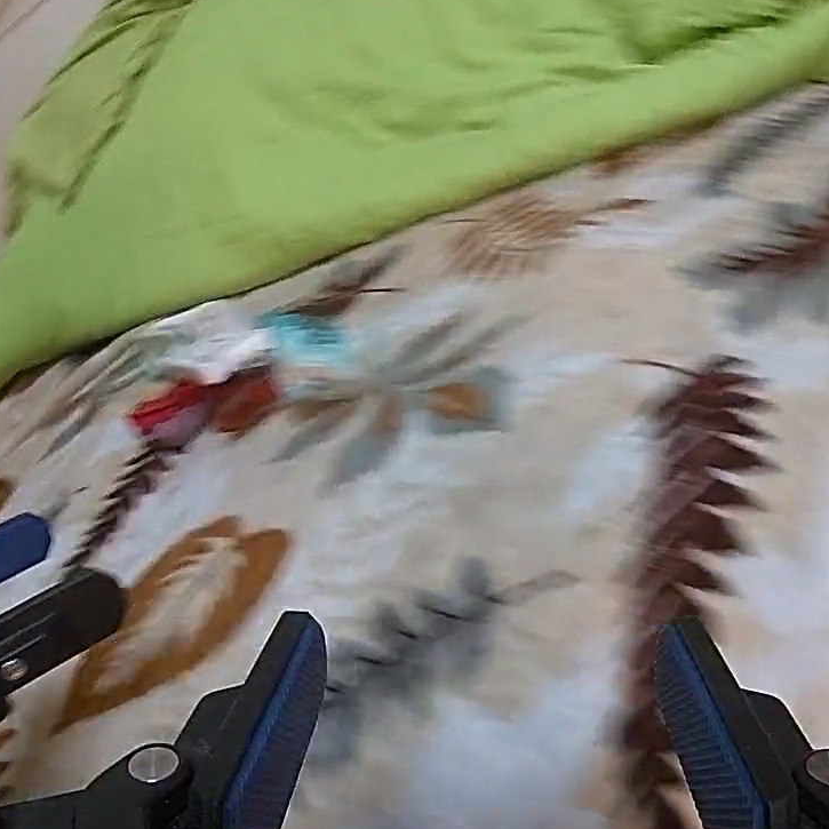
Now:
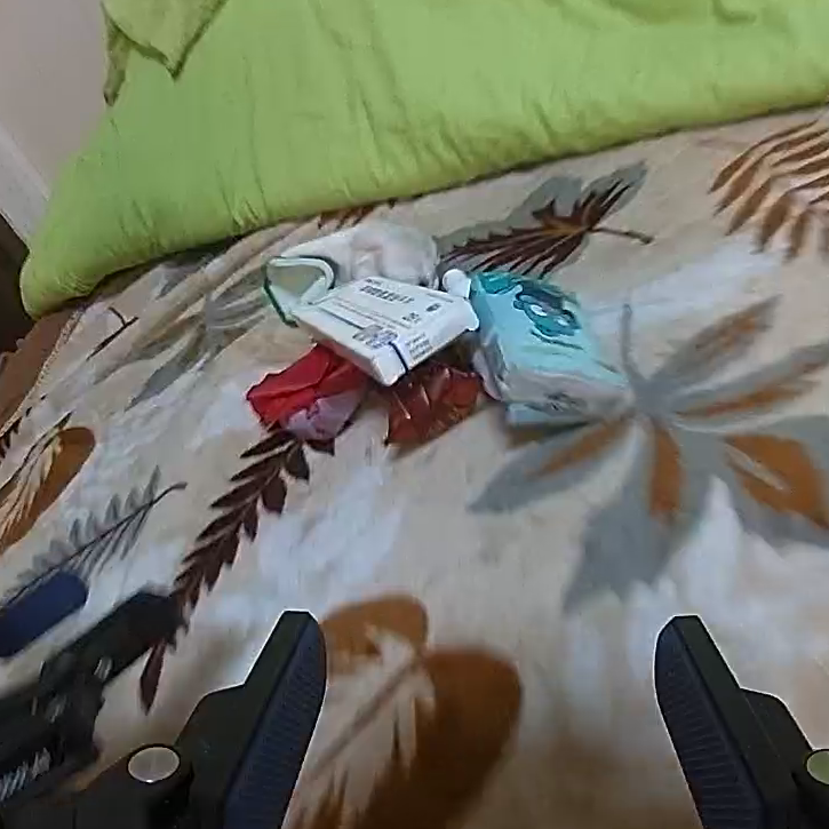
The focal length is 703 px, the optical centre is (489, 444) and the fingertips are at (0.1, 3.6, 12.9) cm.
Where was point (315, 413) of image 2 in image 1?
[173, 423]
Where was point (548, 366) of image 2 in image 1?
[315, 360]
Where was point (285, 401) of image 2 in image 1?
[152, 417]
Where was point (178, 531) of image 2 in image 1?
[81, 516]
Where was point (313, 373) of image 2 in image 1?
[172, 397]
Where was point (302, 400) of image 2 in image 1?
[164, 415]
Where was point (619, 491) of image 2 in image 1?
[357, 431]
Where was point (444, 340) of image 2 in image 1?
[252, 355]
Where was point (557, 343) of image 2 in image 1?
[324, 348]
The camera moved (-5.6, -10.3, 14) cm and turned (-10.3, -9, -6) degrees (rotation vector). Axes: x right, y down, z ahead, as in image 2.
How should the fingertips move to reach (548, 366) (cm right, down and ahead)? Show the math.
Match in image 1: (315, 360)
Lens distortion: small
Corrected for the turn = (315, 360) rotated by (10.3, 9, 6) degrees = (441, 219)
Parallax in y = 219 - 366 = -147 px
Pixels from centre = 219 - 444 = -225 px
Depth = (focal length × move down - pixels from centre × move ahead) / parallax = (703 × (-10.3) - (-225) × 14) / (-147) = (-7240.9 - (-3150)) / (-147) = -4090.9 / (-147) = 27.8 cm
Right of the camera = (x - centre x) × depth / focal length = (548 - 489) × 27.8 / 703 = 2.3 cm
Down from the camera = (y - centre y) × depth / focal length = (366 - 444) × 27.8 / 703 = -3.1 cm
Offset = (right, down, depth) - fingertips = (2.3, -3.1, 27.8) - (0.1, 3.6, 12.9) = (2.2, -6.7, 14.9) cm
Is that point where the fingertips would close? no
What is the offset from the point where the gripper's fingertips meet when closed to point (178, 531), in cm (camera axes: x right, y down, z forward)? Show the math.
Match in image 1: (81, 516)
Lens distortion: large, but it mostly cancels out here
Corrected for the turn = (81, 516) rotated by (10.3, 9, 6) degrees = (218, 354)
Parallax in y = 354 - 531 = -177 px
Pixels from centre = 354 - 444 = -90 px
Depth = (focal length × move down - pixels from centre × move ahead) / parallax = (703 × (-10.3) - (-90) × 14) / (-177) = (-7240.9 - (-1260)) / (-177) = -5980.9 / (-177) = 33.8 cm
Right of the camera ≈ -16.1 cm
Down from the camera ≈ 4.5 cm
Offset = (right, down, depth) - fingertips = (-16.1, 4.5, 33.8) - (0.1, 3.6, 12.9) = (-16.2, 0.9, 20.9) cm
Is that point where the fingertips would close? no
